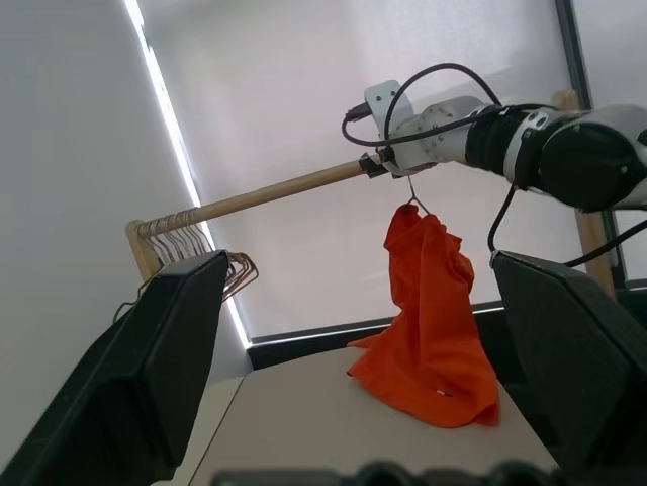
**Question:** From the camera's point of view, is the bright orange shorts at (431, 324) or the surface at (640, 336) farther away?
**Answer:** bright orange shorts at (431, 324)

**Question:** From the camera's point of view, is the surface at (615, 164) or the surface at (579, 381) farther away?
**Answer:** surface at (615, 164)

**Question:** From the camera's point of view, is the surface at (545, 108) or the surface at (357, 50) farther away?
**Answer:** surface at (357, 50)

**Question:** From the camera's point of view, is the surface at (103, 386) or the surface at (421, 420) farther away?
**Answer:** surface at (421, 420)

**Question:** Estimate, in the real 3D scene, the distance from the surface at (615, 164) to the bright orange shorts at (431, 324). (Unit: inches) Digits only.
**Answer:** 12.4

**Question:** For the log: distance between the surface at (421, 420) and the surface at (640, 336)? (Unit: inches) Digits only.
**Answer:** 17.8

